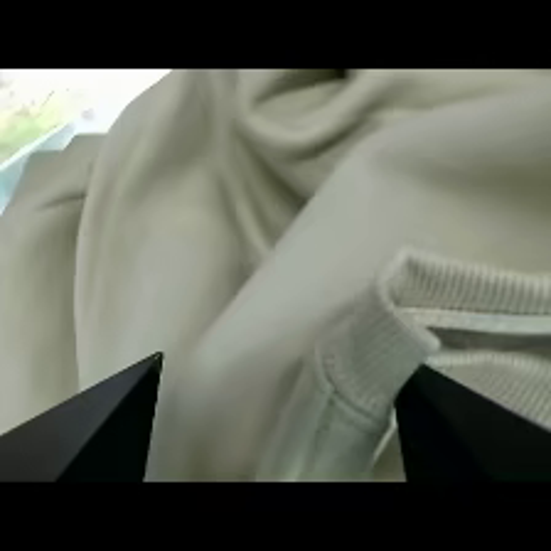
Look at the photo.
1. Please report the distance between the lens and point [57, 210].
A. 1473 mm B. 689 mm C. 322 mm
C.
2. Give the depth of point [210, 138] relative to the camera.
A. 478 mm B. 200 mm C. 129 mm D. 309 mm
D.
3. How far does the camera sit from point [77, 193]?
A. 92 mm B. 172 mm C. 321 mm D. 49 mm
C.
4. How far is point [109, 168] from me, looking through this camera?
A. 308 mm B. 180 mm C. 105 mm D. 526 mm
A.
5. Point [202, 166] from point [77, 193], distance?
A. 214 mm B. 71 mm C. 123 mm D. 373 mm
B.
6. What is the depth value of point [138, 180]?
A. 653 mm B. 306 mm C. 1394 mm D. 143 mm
B.
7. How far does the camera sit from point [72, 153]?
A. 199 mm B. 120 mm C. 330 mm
C.
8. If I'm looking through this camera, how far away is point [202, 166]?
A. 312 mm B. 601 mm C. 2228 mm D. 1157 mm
A.
